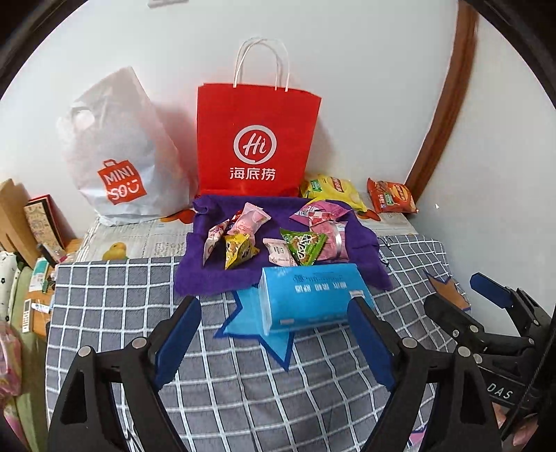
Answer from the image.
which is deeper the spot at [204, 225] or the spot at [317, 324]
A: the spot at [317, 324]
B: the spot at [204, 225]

B

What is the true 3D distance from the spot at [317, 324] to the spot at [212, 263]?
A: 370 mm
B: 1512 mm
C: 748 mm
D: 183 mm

D

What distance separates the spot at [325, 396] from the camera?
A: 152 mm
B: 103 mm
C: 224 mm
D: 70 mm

C

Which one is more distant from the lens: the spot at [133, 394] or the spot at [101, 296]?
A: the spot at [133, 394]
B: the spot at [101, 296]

B

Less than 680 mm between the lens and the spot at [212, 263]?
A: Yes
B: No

A

